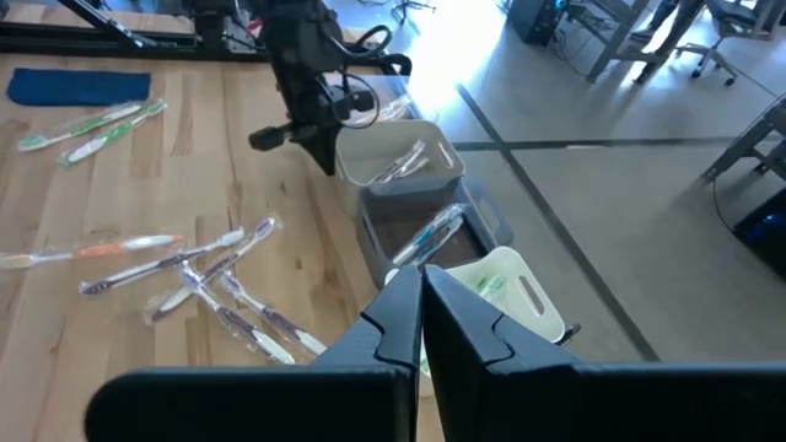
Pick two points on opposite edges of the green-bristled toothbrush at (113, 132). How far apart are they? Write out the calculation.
Real size ≈ 18.7 cm
Endpoints: (60, 163), (165, 104)
Size in the image = sqrt((165 - 60)^2 + (163 - 104)^2) = 120 px
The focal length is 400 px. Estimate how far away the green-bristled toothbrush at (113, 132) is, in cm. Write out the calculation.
Distance from the camera = focal length * real size / size in the image = 400 * 18.7 / 120 = 62.3 cm
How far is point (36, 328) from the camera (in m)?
0.419
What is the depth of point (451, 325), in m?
0.077
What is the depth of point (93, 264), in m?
0.476
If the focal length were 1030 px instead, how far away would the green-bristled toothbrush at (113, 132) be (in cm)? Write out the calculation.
Distance from the camera = focal length * real size / size in the image = 1030 * 18.7 / 120 = 160.5 cm
